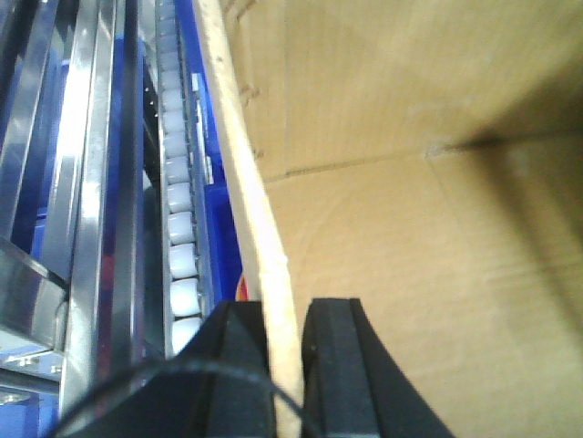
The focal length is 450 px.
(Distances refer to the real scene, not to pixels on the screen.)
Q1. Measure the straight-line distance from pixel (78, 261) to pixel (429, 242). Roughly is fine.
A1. 0.28 metres

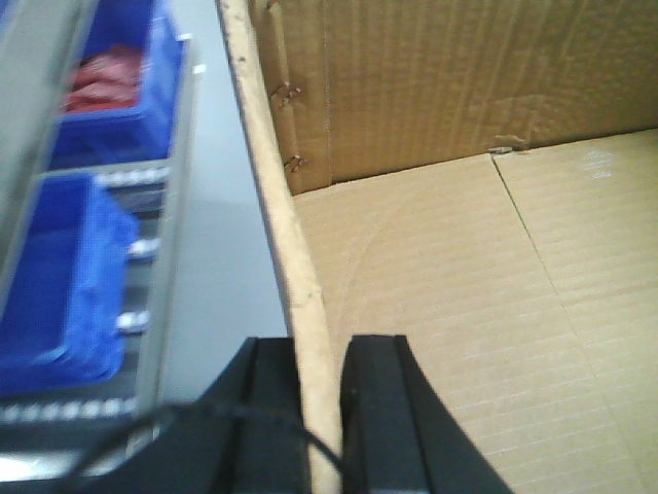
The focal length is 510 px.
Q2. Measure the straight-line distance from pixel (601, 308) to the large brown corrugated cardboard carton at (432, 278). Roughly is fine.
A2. 0.10 metres

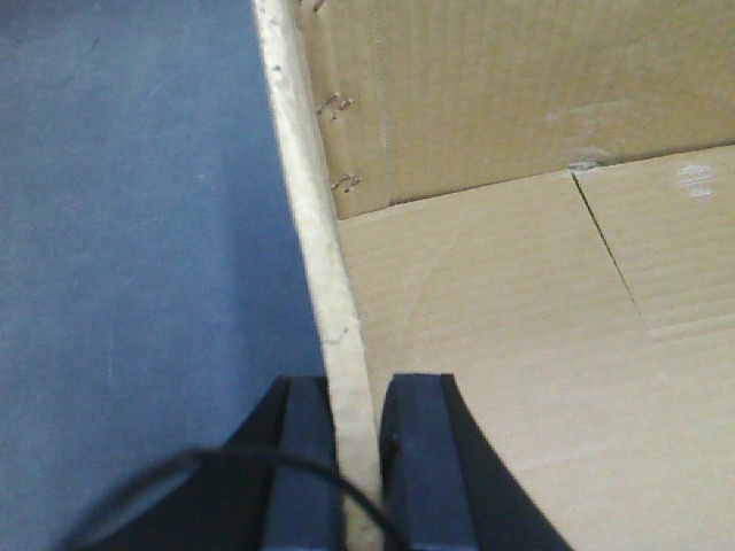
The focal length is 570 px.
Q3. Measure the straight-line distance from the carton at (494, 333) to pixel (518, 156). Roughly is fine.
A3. 0.10 metres

